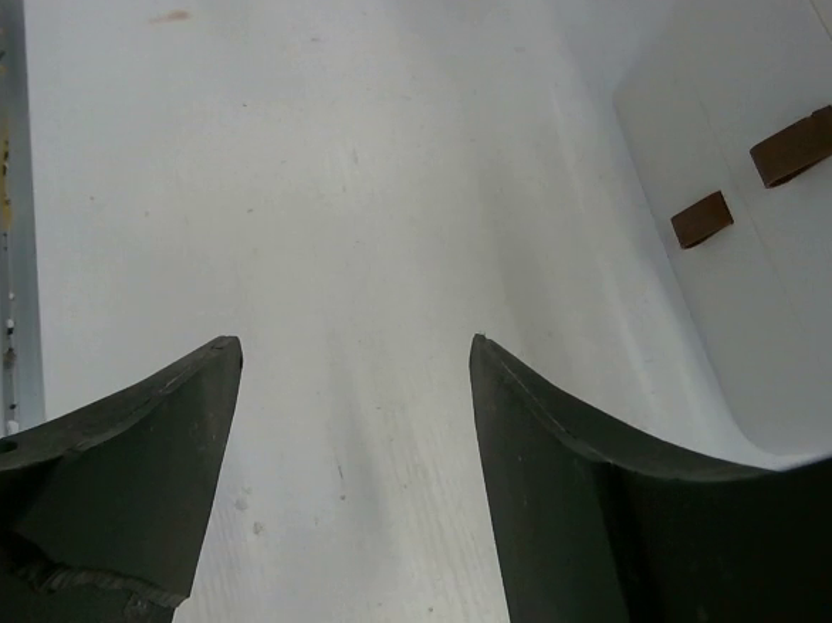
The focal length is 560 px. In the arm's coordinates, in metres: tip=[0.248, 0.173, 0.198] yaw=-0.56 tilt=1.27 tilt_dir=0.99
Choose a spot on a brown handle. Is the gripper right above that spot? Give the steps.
Brown handle: pixel (707, 217)
Going straight down, the gripper lands at: (343, 436)
Gap right in the image ~ 0.198 m
Gap up in the image ~ 0.115 m
Image right, in the arm's axes = (cos(yaw), sin(yaw)) = (cos(-0.56), sin(-0.56)) = (0.847, -0.531)
Image up, in the arm's axes = (-sin(yaw), cos(yaw)) = (0.531, 0.847)
Move = gap right * image right + gap up * image up = 0.198 * (0.847, -0.531) + 0.115 * (0.531, 0.847) = (0.229, -0.008) m
New position = tip + move = (0.248, 0.173) + (0.229, -0.008) = (0.477, 0.165) m
Distance to move = sqrt(0.229**2 + (-0.008)**2) = 0.229 m
Lined up (within 0.02 m)? 0.229 >= 0.02, so no
